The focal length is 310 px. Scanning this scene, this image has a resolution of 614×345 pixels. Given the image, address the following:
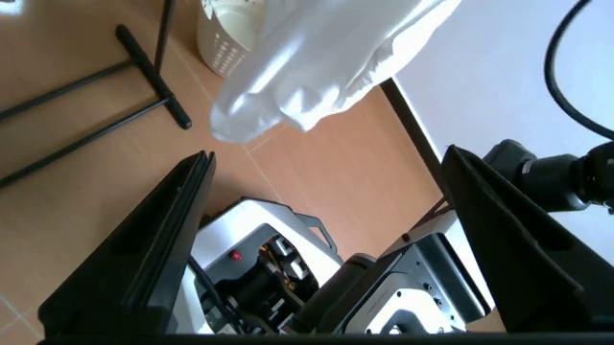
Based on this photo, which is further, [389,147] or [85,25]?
[389,147]

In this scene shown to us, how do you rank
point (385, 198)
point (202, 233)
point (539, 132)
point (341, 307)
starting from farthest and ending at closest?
1. point (385, 198)
2. point (539, 132)
3. point (202, 233)
4. point (341, 307)

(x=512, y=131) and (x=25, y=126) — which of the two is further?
(x=512, y=131)

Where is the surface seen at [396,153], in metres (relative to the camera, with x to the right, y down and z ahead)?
(0.502, -0.110, 1.659)

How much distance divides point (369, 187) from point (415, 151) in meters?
0.408

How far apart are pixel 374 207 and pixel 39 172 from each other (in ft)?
4.257

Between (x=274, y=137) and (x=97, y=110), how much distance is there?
2.058ft

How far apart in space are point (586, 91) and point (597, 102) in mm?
50

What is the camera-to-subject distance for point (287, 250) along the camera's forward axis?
1.059 metres

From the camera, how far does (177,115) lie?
3.638 feet

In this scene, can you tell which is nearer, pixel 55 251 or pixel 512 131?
pixel 55 251

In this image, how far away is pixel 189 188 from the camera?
0.563 ft

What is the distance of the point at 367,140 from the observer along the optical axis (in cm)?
156.3

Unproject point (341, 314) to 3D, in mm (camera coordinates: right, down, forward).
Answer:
(47, 168, 374)

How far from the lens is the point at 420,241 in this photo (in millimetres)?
419

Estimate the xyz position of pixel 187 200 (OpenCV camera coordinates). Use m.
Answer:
(-0.061, 0.014, 0.165)

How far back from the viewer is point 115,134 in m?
1.016

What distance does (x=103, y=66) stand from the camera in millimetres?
1019

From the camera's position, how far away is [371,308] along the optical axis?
1.198ft

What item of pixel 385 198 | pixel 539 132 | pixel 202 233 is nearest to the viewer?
pixel 202 233

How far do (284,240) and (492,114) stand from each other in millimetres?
1040

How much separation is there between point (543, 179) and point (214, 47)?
0.975 meters

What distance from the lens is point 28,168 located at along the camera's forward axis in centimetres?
88.9
